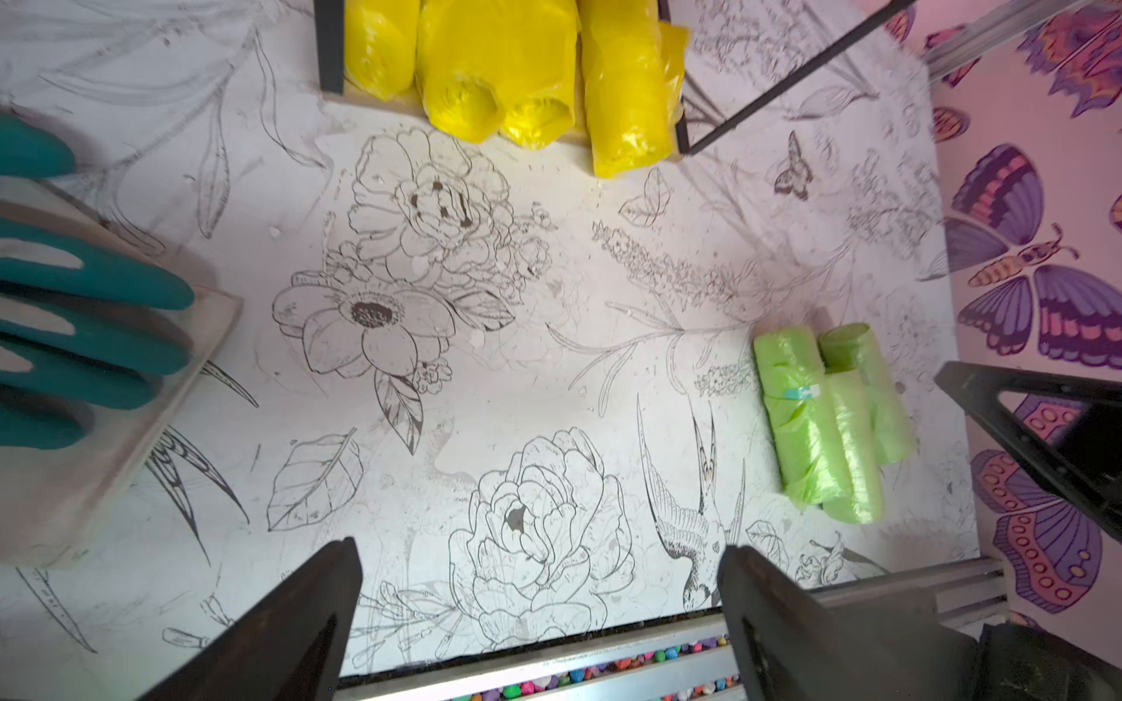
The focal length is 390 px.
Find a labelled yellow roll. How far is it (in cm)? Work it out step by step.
Location: (387, 30)
Edge pixels: (344, 48), (416, 50)
Size in pixels = sqrt((416 - 344)**2 + (50 - 48)**2) = 72 px
Actual size ~ 3.7 cm
Distance from the camera = focal length * actual size / size in pixels = 390 * 3.7 / 72 = 20.0 cm
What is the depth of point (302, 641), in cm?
7.5
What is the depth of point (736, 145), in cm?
40.8
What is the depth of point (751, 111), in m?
0.29
